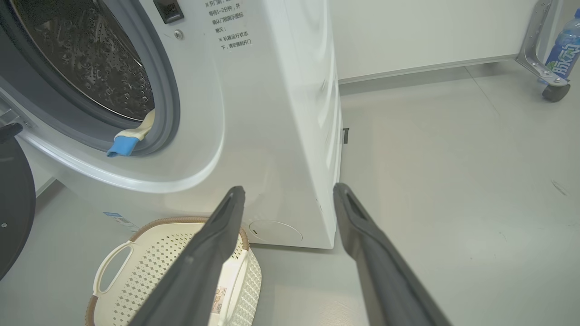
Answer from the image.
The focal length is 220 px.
the surface at (234, 304)–the surface at (470, 198) distance (centimeters): 50.6
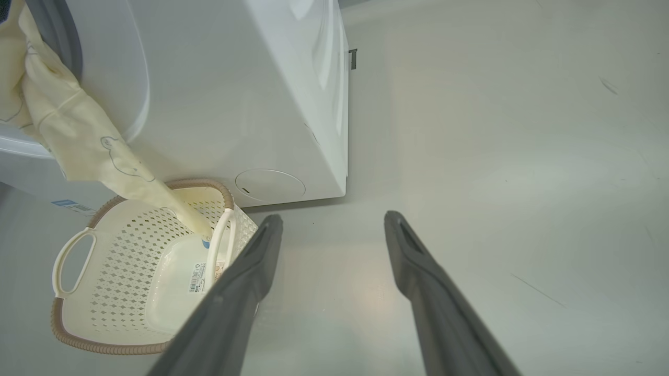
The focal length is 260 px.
the surface at (173, 24)–the surface at (579, 200) distance (centimeters): 50.4
